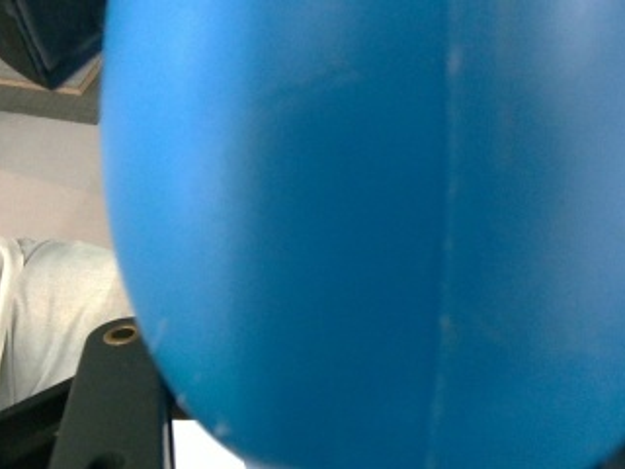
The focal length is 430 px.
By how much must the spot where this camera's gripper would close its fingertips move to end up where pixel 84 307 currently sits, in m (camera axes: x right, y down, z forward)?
(-0.225, 0.064, 0.289)

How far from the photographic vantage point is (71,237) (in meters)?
1.070

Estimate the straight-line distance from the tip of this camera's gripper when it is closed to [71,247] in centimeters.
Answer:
45.5

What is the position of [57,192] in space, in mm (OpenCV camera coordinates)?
(-704, -116, 1147)

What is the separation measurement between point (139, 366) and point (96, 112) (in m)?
1.468

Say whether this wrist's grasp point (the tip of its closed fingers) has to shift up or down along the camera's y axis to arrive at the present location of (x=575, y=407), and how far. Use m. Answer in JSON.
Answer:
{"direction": "down", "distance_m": 0.017}

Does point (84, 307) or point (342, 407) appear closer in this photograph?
point (342, 407)

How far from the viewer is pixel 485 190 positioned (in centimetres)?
5.1

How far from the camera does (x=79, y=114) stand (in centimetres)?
130.8

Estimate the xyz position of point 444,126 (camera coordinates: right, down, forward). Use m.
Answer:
(0.015, -0.013, 0.050)

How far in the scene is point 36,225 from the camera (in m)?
1.083

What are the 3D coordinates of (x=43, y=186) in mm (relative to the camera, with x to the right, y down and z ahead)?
(-749, -133, 1155)

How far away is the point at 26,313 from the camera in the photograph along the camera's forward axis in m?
0.387

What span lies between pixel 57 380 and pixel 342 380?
434mm

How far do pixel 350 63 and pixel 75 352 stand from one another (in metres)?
0.438

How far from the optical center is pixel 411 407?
0.187 ft

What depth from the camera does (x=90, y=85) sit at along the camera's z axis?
4.533 feet

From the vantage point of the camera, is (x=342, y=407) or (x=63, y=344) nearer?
(x=342, y=407)

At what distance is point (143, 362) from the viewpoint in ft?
0.240

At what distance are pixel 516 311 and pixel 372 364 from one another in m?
0.019

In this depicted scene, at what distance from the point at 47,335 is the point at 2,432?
382 millimetres

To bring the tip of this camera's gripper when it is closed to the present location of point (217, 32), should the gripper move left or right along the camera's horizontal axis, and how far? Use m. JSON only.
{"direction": "left", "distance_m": 0.017}

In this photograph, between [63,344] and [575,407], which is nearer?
[575,407]

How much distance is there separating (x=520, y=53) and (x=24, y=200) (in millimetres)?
1346

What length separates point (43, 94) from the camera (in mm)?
1347
